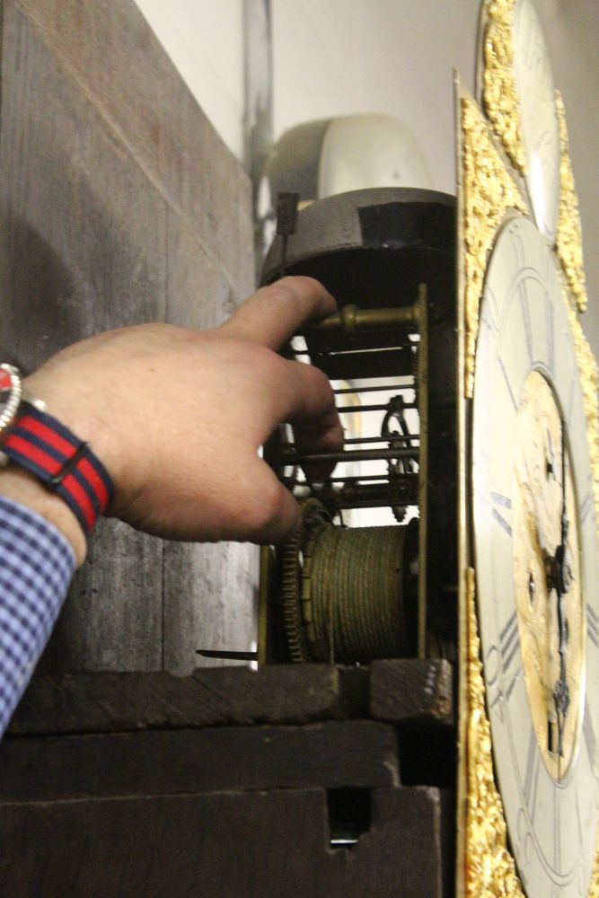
[request] Find the distance between the rope wound on barrel and the camera. Use a full sentence.
[reply] The rope wound on barrel lies at roughly 794 mm from the camera.
[request] Is the point at 38,301 further away from the camera than the point at 221,407? Return a boolean.
[reply] True
[request] Let me know whether the brass wheel teeth at 294,585 is farther from the camera than 340 mm. Return a boolean.
[reply] True
